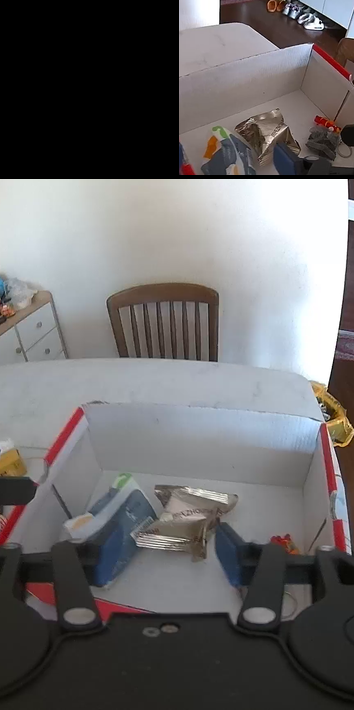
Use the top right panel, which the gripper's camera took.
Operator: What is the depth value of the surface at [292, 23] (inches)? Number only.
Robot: 97
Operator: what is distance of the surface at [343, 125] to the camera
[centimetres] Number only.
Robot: 40
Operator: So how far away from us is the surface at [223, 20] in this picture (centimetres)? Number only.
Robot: 228
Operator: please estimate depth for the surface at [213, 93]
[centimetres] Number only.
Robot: 35
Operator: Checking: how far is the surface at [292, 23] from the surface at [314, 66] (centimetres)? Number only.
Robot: 214
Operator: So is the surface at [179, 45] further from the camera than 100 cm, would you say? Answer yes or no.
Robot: no
